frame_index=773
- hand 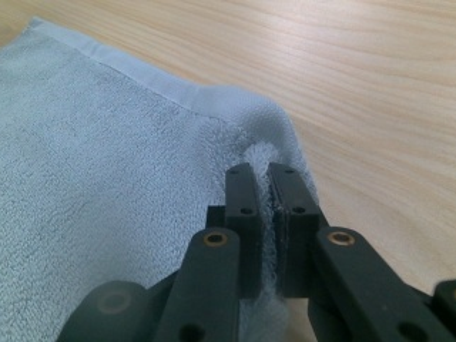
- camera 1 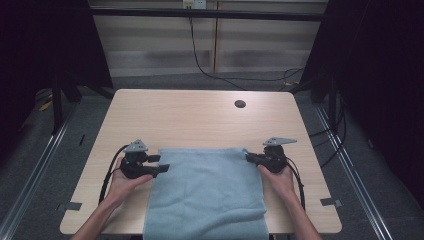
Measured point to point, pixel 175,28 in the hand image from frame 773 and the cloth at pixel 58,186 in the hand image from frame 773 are 151 mm apart.
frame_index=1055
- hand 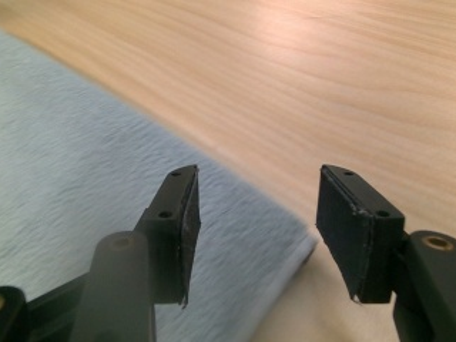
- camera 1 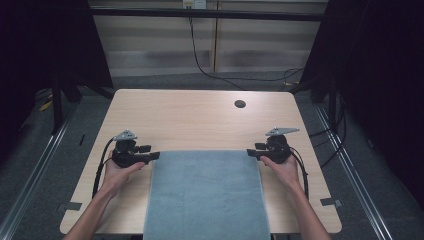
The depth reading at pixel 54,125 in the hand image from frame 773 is 203 mm.
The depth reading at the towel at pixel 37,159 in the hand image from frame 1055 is 193 mm.
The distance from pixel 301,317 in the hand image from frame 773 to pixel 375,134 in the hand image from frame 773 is 103 mm.
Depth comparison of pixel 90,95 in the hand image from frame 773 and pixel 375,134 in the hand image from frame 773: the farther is pixel 90,95 in the hand image from frame 773.
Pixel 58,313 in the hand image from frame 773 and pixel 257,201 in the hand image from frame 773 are 88 mm apart.
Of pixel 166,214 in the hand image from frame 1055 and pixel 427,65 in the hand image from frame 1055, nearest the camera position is pixel 166,214 in the hand image from frame 1055.
